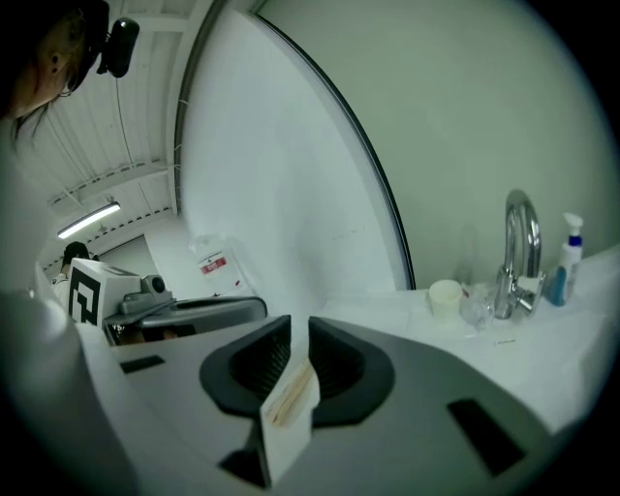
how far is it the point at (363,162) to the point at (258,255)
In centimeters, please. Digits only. 68.6
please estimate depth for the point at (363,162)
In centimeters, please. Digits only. 35.1
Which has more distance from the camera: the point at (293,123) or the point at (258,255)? point at (258,255)
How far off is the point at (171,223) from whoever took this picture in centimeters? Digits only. 266.9
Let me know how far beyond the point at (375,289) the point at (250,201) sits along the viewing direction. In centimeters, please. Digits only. 25.3
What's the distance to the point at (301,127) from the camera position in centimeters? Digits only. 34.9
